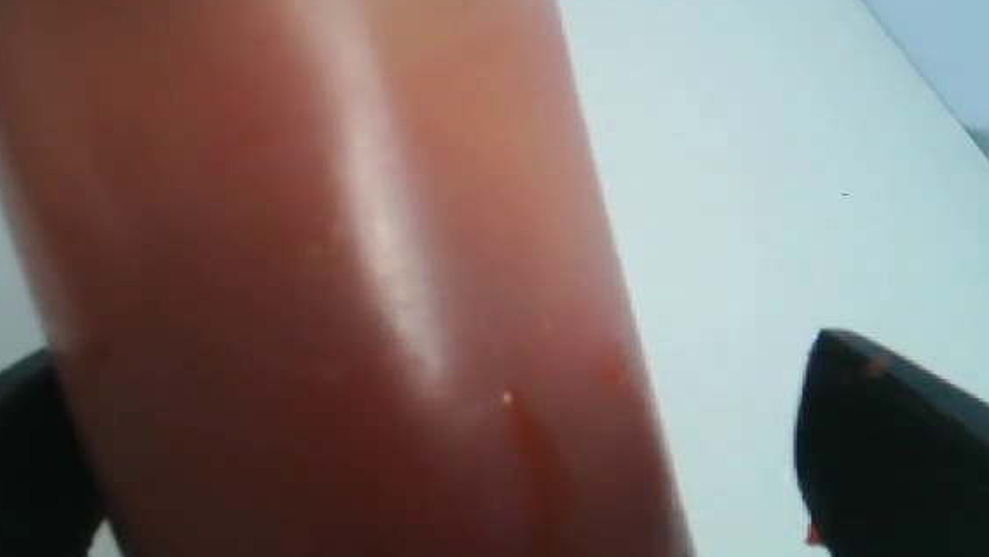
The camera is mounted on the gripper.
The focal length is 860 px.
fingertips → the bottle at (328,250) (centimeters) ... 5.3
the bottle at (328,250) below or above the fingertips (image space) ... above
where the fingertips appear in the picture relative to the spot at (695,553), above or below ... above
